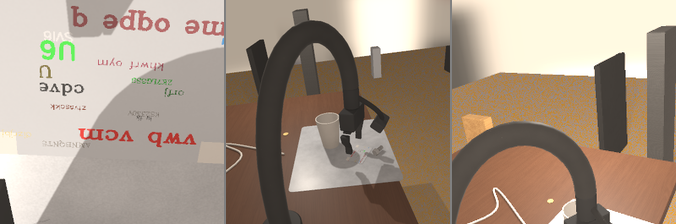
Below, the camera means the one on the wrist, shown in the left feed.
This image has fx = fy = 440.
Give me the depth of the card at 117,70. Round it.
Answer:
Close to 12 centimetres.
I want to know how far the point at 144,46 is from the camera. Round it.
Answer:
Close to 12 centimetres.
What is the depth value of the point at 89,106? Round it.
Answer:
The depth is 13 centimetres.
